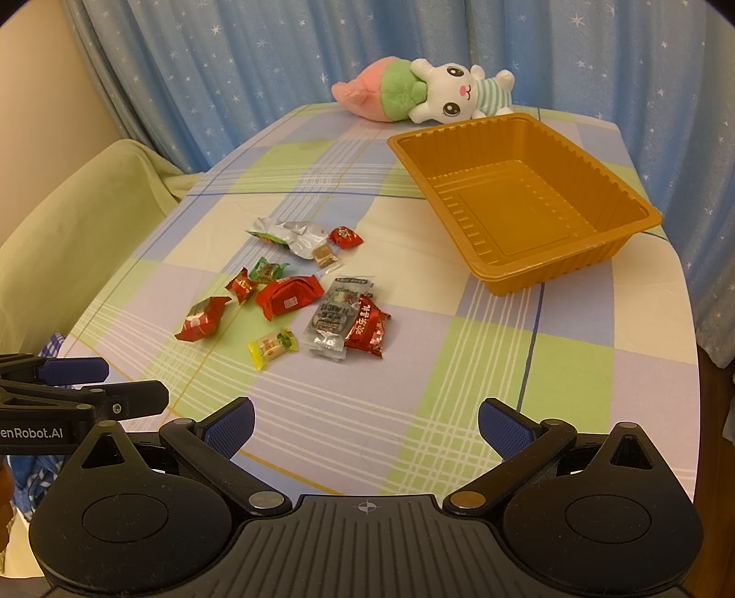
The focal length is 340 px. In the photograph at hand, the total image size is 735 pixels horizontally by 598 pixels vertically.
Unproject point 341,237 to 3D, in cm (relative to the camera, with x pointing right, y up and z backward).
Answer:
(-2.8, 9.1, -37.6)

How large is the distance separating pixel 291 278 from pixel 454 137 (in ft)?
0.94

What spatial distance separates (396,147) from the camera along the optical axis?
1.237 feet

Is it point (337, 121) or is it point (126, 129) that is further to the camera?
point (126, 129)

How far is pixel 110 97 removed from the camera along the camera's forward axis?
95.1 centimetres

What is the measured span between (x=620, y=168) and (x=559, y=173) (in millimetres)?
168

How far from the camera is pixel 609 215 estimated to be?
29.0 cm

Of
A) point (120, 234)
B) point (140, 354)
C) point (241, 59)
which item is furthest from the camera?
point (120, 234)

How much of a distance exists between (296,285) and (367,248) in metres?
0.10

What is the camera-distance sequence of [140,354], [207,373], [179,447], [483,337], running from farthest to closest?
[140,354], [207,373], [483,337], [179,447]

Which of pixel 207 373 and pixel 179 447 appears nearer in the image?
pixel 179 447

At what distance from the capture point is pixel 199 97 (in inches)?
38.20

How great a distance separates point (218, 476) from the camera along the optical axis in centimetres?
6.3

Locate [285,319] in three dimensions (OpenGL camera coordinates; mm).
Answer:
(-80, -1, -339)

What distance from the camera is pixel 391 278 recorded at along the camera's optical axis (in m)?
0.34

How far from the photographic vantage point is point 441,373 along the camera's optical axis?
26.7cm

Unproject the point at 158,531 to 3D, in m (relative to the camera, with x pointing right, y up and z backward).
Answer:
(-0.035, -0.036, -0.041)

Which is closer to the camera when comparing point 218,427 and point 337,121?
point 218,427

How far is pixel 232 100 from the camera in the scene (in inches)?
35.71

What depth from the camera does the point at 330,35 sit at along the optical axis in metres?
0.66

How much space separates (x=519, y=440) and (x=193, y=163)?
5.140 ft

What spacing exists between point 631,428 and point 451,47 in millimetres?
790

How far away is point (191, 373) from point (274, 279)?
136mm
